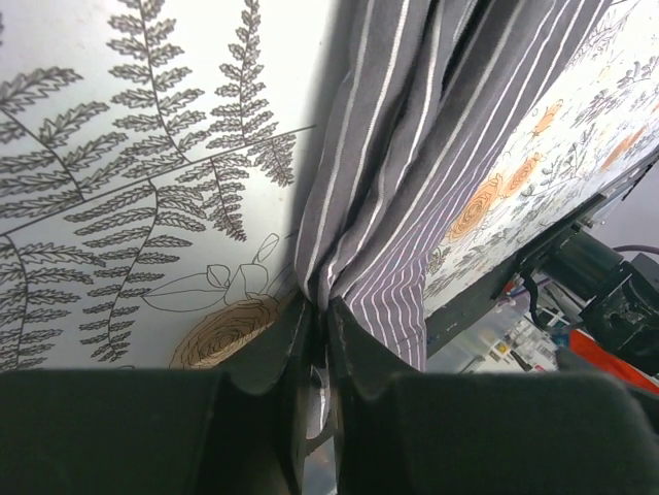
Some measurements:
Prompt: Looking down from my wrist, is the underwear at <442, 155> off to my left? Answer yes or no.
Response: no

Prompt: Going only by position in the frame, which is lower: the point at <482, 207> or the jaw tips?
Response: The jaw tips.

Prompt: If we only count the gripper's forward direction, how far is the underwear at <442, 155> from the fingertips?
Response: Approx. 13 mm.

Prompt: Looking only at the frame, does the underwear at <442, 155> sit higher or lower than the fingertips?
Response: Higher.

